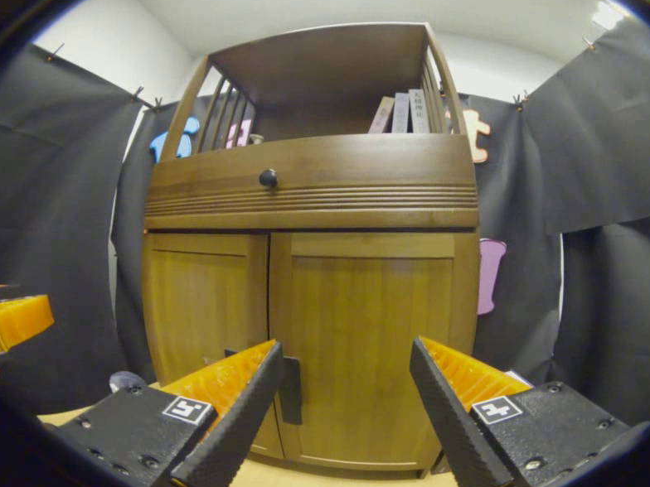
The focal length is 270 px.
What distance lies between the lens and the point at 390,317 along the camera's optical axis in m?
0.29

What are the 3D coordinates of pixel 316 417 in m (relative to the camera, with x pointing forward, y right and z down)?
(0.307, -0.019, 0.288)

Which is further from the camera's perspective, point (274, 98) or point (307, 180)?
point (274, 98)

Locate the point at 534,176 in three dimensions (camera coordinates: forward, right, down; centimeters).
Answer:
(70.4, 74.8, -27.3)

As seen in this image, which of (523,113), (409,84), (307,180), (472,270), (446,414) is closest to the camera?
(446,414)

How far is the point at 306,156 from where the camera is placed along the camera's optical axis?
343 millimetres

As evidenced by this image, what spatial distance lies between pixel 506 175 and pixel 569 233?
317mm

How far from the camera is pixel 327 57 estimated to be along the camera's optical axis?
51.6cm

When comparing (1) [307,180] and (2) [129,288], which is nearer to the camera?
(1) [307,180]

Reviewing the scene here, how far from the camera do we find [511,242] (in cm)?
70.3

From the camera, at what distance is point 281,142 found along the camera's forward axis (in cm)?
35.8

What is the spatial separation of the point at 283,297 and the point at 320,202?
14.6 centimetres

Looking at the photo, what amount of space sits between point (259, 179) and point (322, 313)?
0.701 feet

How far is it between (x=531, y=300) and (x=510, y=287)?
10.3 cm

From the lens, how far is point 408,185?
30.1 centimetres

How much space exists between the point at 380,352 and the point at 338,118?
0.71 m

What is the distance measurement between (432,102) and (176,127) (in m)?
0.55

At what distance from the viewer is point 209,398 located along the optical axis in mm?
82

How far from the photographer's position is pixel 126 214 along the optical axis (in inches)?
35.85

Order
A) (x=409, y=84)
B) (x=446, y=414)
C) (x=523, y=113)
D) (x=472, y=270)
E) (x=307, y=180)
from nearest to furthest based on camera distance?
(x=446, y=414), (x=472, y=270), (x=307, y=180), (x=409, y=84), (x=523, y=113)

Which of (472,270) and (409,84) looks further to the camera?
(409,84)

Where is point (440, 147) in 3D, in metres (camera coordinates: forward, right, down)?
(0.296, 0.147, -0.140)

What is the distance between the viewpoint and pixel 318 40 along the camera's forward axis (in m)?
0.46
